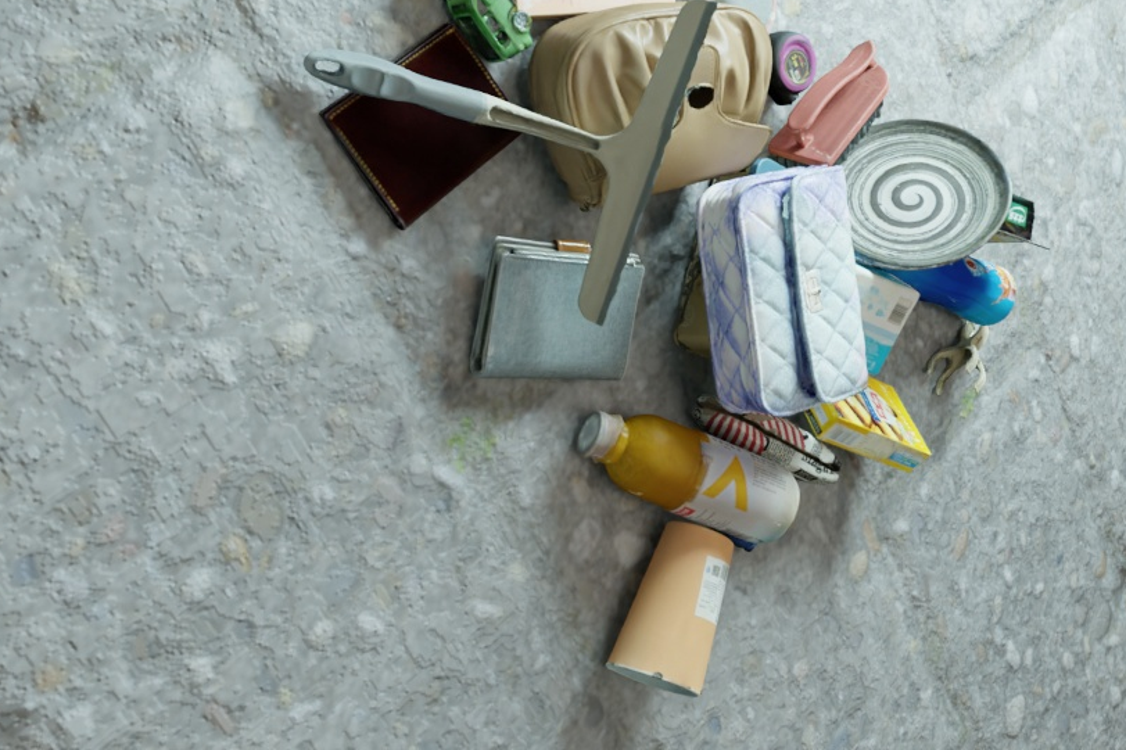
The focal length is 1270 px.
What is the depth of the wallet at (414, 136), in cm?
88.1
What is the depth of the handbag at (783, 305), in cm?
101.6
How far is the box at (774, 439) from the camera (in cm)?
109.2
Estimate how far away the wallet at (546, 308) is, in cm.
95.1
